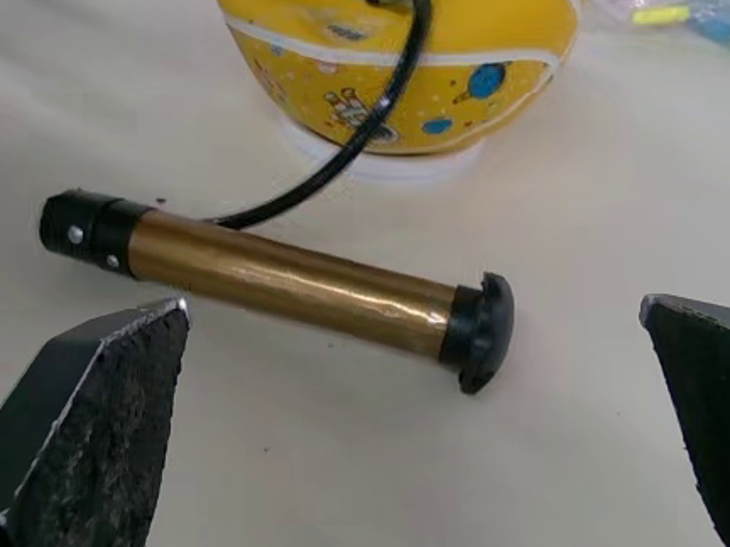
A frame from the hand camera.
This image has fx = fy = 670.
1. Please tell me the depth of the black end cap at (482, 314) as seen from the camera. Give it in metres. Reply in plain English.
The z-distance from the camera to the black end cap at (482, 314) is 0.250m.
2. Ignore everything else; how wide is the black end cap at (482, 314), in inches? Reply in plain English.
The true width of the black end cap at (482, 314) is 0.9in.
